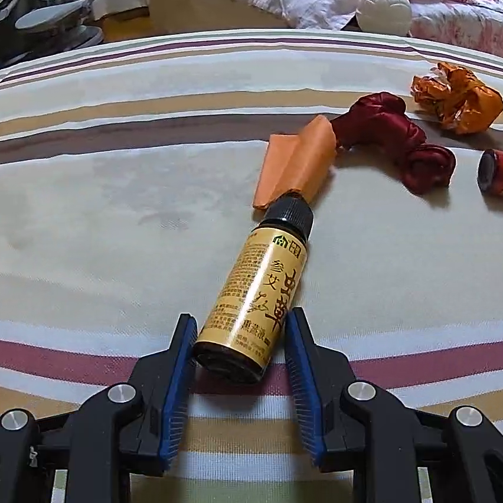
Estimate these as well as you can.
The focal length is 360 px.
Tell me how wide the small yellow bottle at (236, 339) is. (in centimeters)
2.2 centimeters
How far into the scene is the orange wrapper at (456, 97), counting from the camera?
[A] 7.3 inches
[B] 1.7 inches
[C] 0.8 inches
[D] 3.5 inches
A
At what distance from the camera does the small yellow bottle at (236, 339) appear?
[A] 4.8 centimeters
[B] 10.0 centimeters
B
